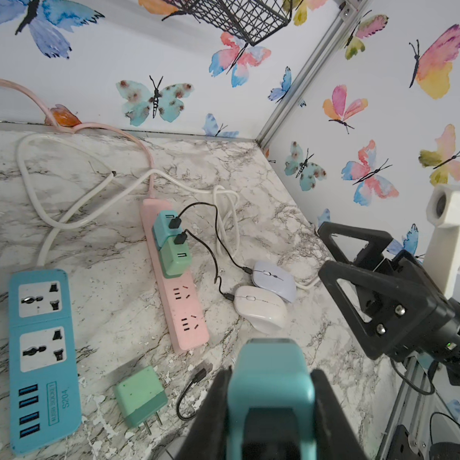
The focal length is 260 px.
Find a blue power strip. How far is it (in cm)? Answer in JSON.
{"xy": [43, 374], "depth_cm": 24.4}
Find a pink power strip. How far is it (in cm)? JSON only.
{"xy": [179, 296], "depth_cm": 36.5}
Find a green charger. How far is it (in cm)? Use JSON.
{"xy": [141, 393], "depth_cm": 28.3}
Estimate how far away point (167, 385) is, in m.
0.33
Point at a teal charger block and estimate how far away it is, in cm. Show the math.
Location: (271, 382)
Endpoints: (227, 399), (314, 399)
Size in pixels = 314 − 227 = 87 px
Actual size ≈ 2.6 cm
Depth = focal length × actual size / size in pixels = 260 × 2.6 / 87 = 7.8 cm
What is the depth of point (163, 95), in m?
0.51
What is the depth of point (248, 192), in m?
0.64
